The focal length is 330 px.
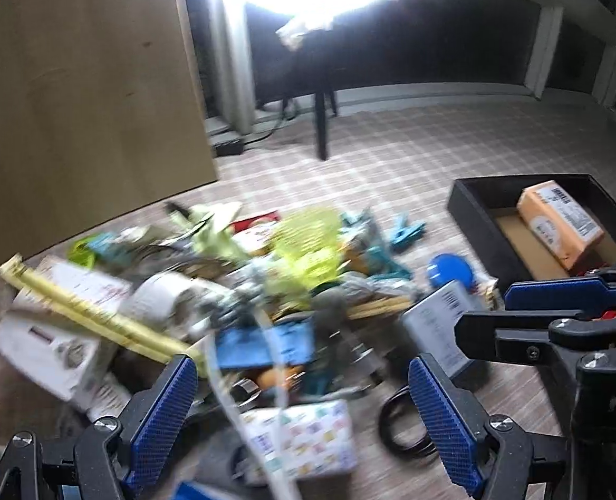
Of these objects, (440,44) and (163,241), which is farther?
(440,44)

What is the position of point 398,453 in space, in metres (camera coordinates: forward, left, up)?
(0.200, -0.068, -0.150)

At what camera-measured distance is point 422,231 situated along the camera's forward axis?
0.343 meters

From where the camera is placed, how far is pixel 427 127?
51.5 centimetres

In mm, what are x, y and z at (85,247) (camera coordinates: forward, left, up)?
(328, 270, 6)

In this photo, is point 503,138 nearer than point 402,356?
No

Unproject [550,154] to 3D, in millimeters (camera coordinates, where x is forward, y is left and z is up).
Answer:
(498, -488, 201)

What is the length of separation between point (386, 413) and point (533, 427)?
0.142 metres

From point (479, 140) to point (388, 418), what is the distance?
495mm

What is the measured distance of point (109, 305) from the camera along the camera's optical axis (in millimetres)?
229

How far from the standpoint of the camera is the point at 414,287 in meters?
0.269

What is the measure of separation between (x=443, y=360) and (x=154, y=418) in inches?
8.29

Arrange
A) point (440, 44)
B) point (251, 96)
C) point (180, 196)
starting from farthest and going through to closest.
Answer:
point (440, 44) → point (251, 96) → point (180, 196)

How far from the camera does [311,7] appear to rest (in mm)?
334

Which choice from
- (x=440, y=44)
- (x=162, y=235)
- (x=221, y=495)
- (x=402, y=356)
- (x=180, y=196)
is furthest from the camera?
(x=440, y=44)

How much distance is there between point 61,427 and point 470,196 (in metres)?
0.474

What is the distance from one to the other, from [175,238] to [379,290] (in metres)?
0.191

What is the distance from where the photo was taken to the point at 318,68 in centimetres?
40.8

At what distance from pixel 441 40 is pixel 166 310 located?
2.311 ft

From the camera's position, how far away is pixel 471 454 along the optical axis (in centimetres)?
5.9

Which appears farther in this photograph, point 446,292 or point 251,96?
point 251,96

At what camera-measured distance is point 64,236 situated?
0.346 metres

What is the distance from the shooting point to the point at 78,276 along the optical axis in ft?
0.794
